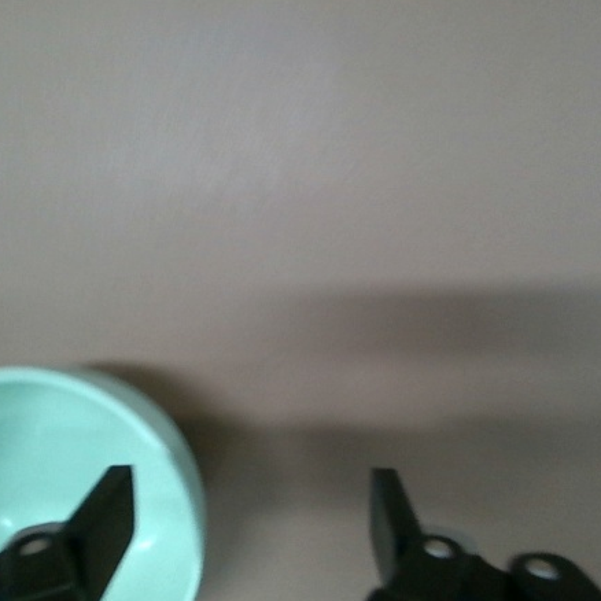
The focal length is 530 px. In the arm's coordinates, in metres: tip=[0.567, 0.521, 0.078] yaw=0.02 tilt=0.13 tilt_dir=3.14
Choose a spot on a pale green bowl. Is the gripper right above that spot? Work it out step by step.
Pale green bowl: at (0, 453)
Where the gripper would land: (289, 407)
Offset right in the picture ≈ -0.137 m
Offset up in the picture ≈ -0.024 m
Picture right, in the arm's axes = (cos(yaw), sin(yaw)) = (cos(0.02), sin(0.02)) = (1.000, 0.020)
Picture up, in the arm's axes = (-sin(yaw), cos(yaw)) = (-0.020, 1.000)
Move = offset right × picture right + offset up × picture up = -0.137 × (1.000, 0.020) + (-0.024) × (-0.020, 1.000) = (-0.137, -0.027) m
Target = tip + move = (0.567, 0.521) + (-0.137, -0.027) = (0.430, 0.494) m
Distance to move = √((-0.137)² + (-0.027)²) = 0.140 m
Lined up (within 0.02 m)? 0.140 ≥ 0.02, so no
